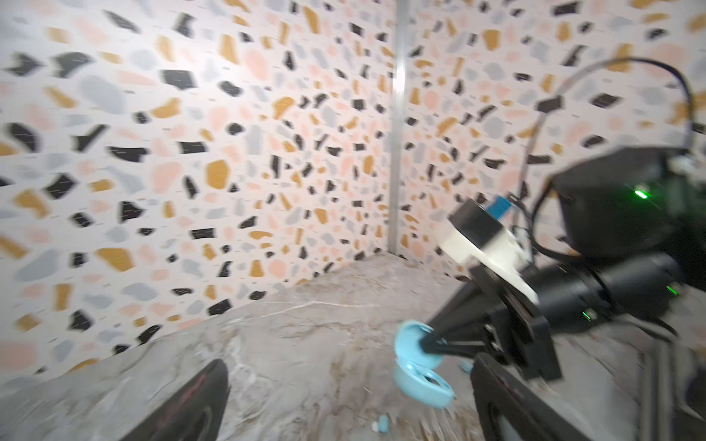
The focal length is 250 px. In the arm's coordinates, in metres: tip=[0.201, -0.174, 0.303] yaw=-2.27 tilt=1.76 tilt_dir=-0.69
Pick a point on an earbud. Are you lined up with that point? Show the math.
Earbud: pixel (381, 423)
Where the gripper would land, going straight down: below the image
Offset right in the image ≈ 0.055 m
Offset up in the image ≈ 0.196 m
Image right, in the arm's axes = (cos(yaw), sin(yaw)) = (cos(-2.27), sin(-2.27)) = (-0.644, -0.765)
Image up, in the arm's axes = (-sin(yaw), cos(yaw)) = (0.765, -0.644)
Move = offset right × image right + offset up × image up = 0.055 × (-0.644, -0.765) + 0.196 × (0.765, -0.644) = (0.115, -0.168) m
New position = tip + move = (0.201, -0.174) + (0.115, -0.168) = (0.316, -0.342) m
Distance to move = √(0.115² + (-0.168)²) = 0.204 m
Lined up (within 0.02 m)? 0.204 ≥ 0.02, so no
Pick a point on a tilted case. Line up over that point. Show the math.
Tilted case: pixel (420, 381)
Where the gripper would land, going straight down: below the image
Offset right in the image ≈ 0.069 m
Offset up in the image ≈ 0.105 m
Image right, in the arm's axes = (cos(yaw), sin(yaw)) = (cos(-2.27), sin(-2.27)) = (-0.644, -0.765)
Image up, in the arm's axes = (-sin(yaw), cos(yaw)) = (0.765, -0.644)
Move = offset right × image right + offset up × image up = 0.069 × (-0.644, -0.765) + 0.105 × (0.765, -0.644) = (0.036, -0.120) m
New position = tip + move = (0.201, -0.174) + (0.036, -0.120) = (0.237, -0.294) m
Distance to move = √(0.036² + (-0.120)²) = 0.125 m
Lined up before moving (within 0.02 m)? 0.125 ≥ 0.02, so no
